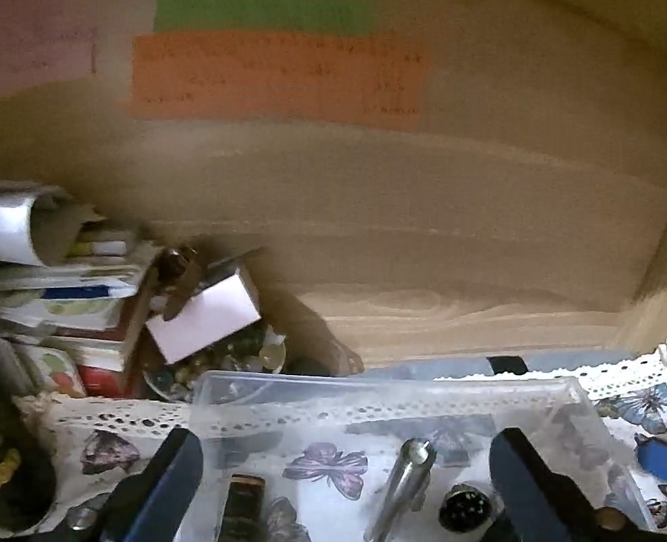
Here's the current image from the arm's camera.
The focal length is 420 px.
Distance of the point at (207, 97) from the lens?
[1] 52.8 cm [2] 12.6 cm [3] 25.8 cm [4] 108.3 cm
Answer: [3] 25.8 cm
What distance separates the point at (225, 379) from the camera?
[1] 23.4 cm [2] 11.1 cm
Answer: [1] 23.4 cm
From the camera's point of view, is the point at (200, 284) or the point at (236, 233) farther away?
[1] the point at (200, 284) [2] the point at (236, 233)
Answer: [2] the point at (236, 233)
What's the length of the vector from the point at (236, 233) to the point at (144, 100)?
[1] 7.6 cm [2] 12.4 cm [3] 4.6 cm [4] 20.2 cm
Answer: [2] 12.4 cm
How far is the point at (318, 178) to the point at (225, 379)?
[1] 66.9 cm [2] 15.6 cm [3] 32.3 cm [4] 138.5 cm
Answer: [2] 15.6 cm
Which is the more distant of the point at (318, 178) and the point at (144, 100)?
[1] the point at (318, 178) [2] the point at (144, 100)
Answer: [1] the point at (318, 178)
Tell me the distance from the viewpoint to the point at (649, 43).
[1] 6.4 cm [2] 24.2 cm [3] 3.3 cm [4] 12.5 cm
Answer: [2] 24.2 cm
